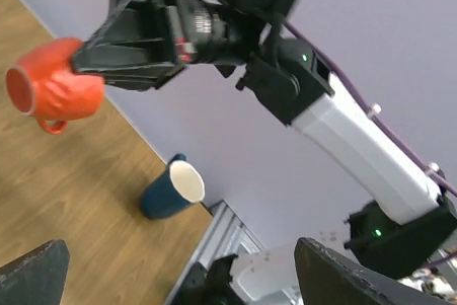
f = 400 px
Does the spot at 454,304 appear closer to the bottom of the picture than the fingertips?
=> yes
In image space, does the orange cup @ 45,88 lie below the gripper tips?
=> no
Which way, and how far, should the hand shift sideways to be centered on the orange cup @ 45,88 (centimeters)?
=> left by 10.0
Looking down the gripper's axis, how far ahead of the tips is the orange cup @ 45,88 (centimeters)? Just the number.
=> 16.7
